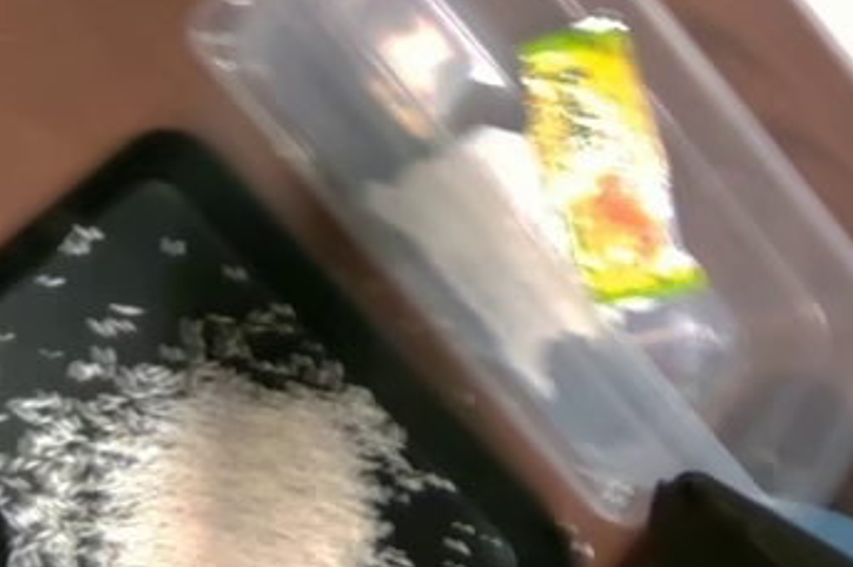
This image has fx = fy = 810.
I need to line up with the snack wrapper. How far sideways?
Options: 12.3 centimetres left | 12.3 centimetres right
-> 12.3 centimetres right
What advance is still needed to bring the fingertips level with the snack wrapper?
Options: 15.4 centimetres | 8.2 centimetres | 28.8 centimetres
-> 28.8 centimetres
